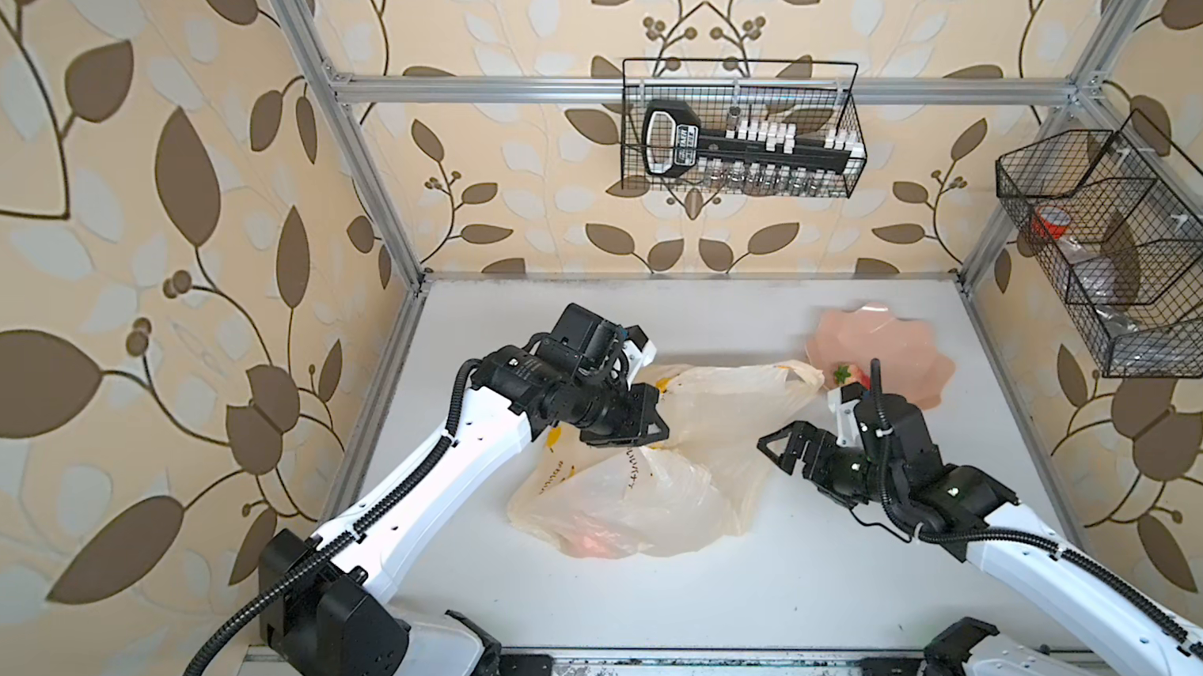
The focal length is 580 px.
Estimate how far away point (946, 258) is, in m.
1.227
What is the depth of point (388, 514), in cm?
43.9
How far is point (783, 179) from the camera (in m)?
0.893
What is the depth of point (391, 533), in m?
0.434
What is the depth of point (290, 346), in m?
0.868
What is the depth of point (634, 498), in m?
0.750
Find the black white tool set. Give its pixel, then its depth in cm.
(724, 154), 85.4 cm
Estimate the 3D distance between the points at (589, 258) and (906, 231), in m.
0.647
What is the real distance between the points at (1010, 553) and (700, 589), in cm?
44.3
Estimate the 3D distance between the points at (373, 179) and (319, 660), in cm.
87.5
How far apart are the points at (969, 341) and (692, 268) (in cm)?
56.3
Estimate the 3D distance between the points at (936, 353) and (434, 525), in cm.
92.4
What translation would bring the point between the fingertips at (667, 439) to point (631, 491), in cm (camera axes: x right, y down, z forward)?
-4.7, 6.6, 0.1
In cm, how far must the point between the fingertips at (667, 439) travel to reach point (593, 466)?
11.0
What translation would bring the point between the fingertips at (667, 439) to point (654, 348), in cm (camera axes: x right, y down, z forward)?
-1.6, -11.8, -1.1
